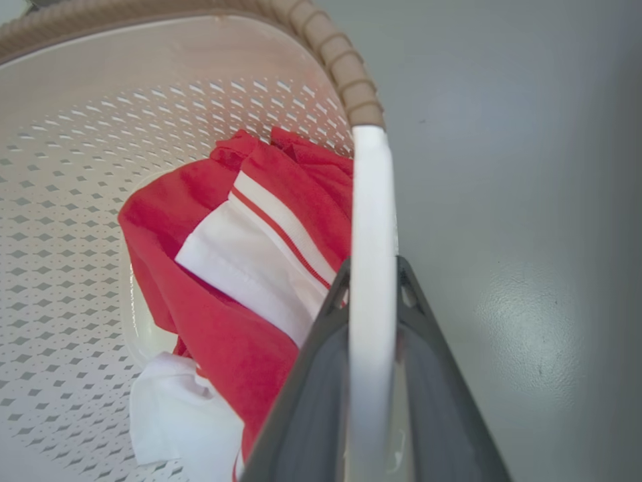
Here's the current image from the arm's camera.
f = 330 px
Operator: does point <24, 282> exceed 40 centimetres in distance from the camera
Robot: no
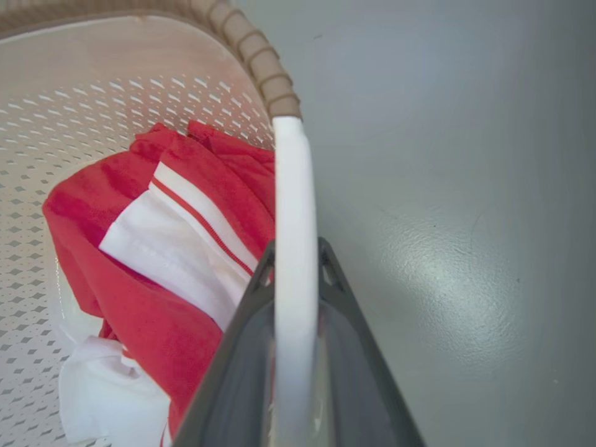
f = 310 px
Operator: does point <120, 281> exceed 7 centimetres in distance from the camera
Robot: yes
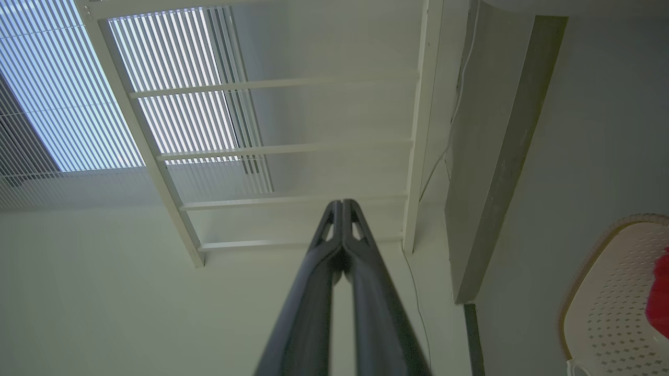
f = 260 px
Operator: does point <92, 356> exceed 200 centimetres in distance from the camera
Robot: no
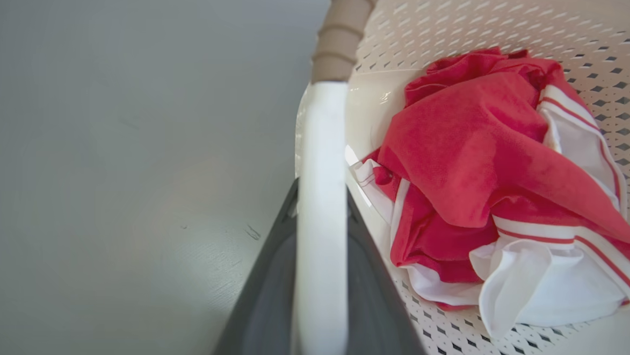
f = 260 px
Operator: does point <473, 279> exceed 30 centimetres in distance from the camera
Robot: no
